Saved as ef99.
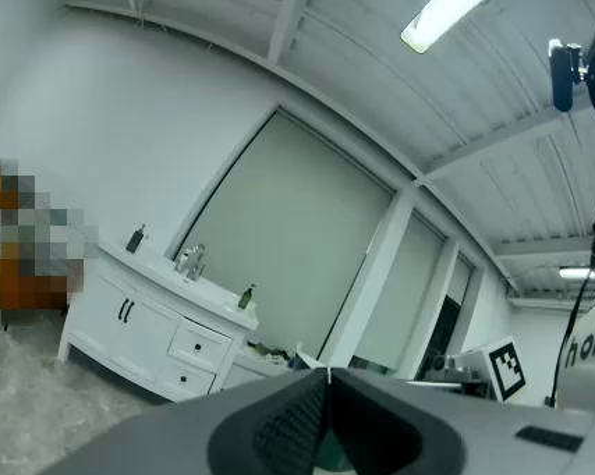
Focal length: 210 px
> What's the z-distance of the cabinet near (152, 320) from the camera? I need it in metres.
0.98 m
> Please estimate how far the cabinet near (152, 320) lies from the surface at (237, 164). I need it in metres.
1.44 m
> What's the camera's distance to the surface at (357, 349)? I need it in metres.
1.92 m
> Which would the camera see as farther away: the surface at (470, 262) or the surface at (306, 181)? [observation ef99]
the surface at (470, 262)
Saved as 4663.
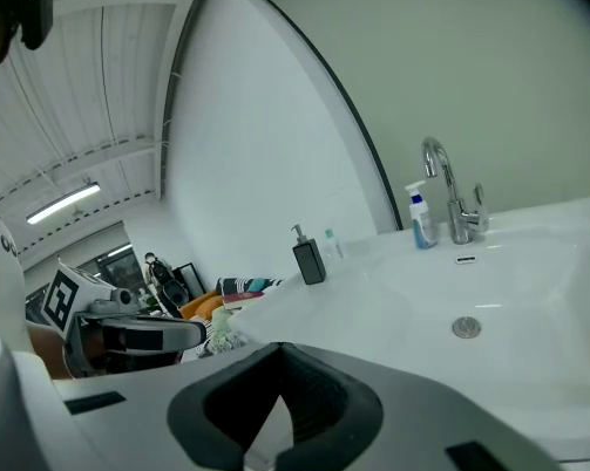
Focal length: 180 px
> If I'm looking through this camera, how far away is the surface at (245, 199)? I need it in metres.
1.13 m
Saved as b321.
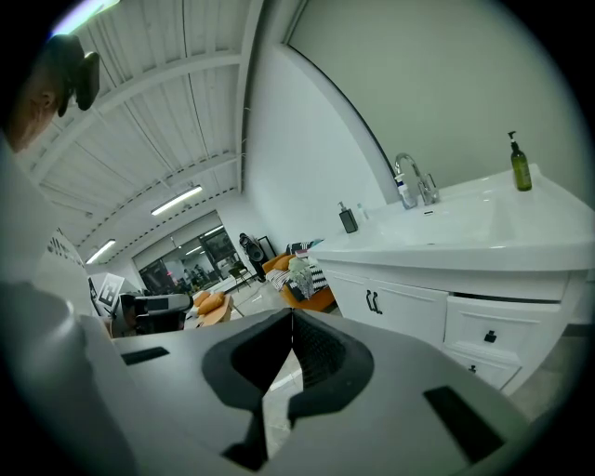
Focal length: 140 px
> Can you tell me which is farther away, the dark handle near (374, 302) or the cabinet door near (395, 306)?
the dark handle
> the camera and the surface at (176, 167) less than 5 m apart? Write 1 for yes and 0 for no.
1
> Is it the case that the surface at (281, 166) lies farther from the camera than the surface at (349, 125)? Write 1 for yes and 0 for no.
1
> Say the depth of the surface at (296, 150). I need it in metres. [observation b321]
1.23 m
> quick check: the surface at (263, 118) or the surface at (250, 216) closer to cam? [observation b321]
the surface at (263, 118)
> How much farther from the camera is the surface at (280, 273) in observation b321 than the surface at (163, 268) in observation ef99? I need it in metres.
0.85 m
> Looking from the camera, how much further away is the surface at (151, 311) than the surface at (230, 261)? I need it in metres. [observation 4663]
0.84 m
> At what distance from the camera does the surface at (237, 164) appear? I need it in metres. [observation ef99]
1.91 m
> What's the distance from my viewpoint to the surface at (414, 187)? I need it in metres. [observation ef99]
2.18 m
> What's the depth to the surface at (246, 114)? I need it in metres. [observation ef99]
1.81 m
